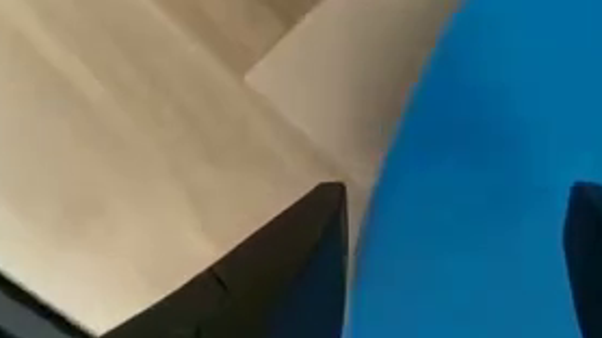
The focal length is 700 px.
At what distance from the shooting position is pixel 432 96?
0.10m

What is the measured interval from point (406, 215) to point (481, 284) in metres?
0.02

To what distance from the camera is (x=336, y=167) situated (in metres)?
0.11

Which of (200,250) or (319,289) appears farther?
(200,250)

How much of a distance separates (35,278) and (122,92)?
3.3cm

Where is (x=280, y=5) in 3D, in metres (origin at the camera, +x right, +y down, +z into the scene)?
(-0.003, -0.022, 0.094)

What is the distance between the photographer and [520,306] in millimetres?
118

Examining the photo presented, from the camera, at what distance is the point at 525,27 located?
0.311 feet

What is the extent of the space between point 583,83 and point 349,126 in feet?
0.12

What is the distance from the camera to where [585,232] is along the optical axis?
0.10 m

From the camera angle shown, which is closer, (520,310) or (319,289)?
(319,289)

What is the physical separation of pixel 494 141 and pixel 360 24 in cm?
2.7

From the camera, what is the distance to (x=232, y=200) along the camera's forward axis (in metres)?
0.11

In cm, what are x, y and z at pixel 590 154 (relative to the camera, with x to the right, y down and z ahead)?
(4.5, -0.2, 10.5)

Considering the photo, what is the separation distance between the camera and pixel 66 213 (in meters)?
0.11

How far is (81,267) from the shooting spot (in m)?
0.11

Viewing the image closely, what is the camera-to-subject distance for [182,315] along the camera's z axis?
68 mm

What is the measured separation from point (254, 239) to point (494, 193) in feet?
0.14

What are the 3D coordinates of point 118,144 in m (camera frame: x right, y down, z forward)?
(-0.025, -0.004, 0.103)

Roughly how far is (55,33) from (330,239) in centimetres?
4.5
